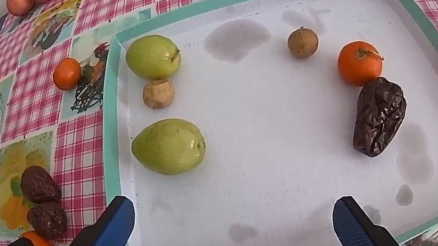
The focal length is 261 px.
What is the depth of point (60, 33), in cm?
29.4
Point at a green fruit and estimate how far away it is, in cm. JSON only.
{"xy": [154, 57], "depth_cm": 19.8}
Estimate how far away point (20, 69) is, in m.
0.291
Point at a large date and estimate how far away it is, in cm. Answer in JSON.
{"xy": [379, 117], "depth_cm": 15.4}
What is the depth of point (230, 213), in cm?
17.3
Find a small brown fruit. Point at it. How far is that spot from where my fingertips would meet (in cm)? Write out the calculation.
Where the fingertips would meet: at (234, 199), depth ≈ 12.9 cm
Small brown fruit: at (157, 94), depth ≈ 19.8 cm
Ahead = object depth - fingertip depth = 19.8 - 12.9 = 6.9 cm
Right of the fingertips ≈ -5.9 cm
Down from the fingertips ≈ -6.2 cm
Straight-line distance = √(ahead² + right² + down²) = √(6.9² + (-5.9)² + (-6.2)²) = 11.0 cm
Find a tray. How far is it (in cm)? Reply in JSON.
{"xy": [437, 40], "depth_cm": 17.2}
